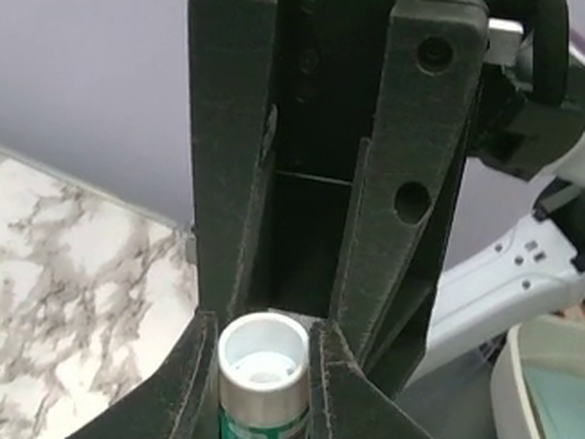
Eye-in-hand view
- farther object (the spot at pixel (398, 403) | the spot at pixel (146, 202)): the spot at pixel (146, 202)
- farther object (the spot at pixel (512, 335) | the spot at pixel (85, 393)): the spot at pixel (512, 335)
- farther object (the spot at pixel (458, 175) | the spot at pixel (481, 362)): the spot at pixel (481, 362)
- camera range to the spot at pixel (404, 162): 16 cm
